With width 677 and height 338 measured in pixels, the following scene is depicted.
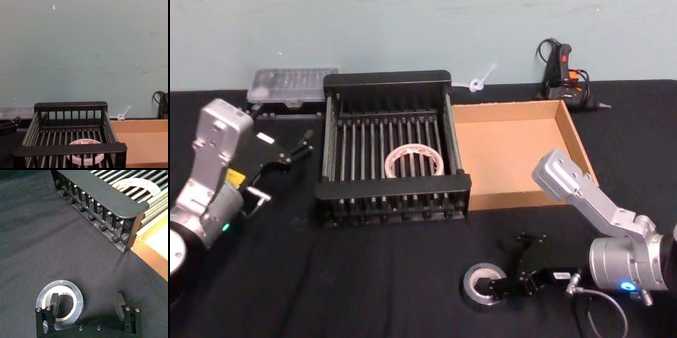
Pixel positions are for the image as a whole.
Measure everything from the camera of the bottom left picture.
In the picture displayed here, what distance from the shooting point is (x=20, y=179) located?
372 mm

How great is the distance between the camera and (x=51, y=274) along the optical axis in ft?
0.71

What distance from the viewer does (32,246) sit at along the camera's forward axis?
25.0 centimetres

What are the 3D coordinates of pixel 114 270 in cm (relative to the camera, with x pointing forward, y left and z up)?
(20.9, -4.6, -2.6)

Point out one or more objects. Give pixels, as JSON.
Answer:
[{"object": "silver tape", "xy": [61, 304]}]

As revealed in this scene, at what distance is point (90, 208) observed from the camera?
25.5 cm

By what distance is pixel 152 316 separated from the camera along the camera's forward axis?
0.566 feet

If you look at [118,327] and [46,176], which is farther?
[46,176]

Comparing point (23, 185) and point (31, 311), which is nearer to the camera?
point (31, 311)

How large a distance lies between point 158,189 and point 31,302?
292 millimetres

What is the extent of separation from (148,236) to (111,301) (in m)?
0.12

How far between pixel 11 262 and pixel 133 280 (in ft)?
0.66

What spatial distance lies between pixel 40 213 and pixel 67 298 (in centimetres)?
19.2

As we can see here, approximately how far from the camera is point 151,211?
18.2cm

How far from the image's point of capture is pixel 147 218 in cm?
19.0

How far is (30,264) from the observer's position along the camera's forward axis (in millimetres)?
231

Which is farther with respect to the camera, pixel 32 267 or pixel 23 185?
pixel 23 185

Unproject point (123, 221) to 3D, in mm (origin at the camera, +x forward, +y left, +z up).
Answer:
(178, -51, 41)
